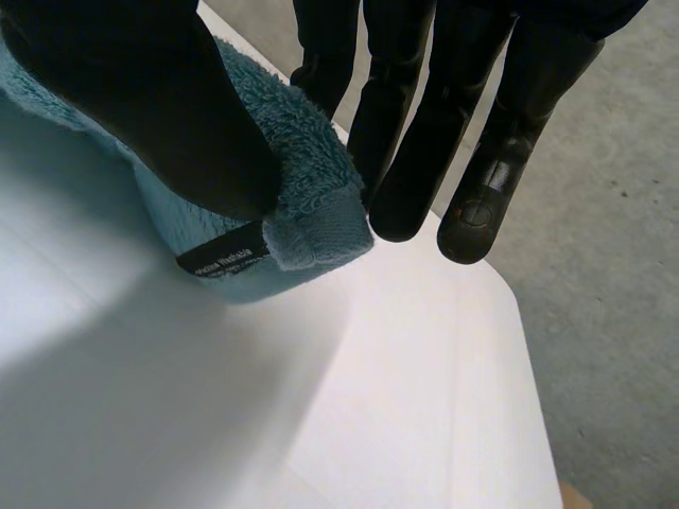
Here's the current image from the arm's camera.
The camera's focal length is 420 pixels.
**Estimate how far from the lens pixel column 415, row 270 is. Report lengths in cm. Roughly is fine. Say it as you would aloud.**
Forty-five centimetres.

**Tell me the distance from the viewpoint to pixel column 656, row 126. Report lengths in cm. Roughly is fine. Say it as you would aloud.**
Fifty-six centimetres.

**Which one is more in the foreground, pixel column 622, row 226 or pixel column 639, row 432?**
Pixel column 622, row 226.

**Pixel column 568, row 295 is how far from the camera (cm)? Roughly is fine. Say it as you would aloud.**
Sixty-eight centimetres.

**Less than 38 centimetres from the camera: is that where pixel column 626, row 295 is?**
No.

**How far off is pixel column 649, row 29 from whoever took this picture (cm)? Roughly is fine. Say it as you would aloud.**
Fifty-two centimetres.

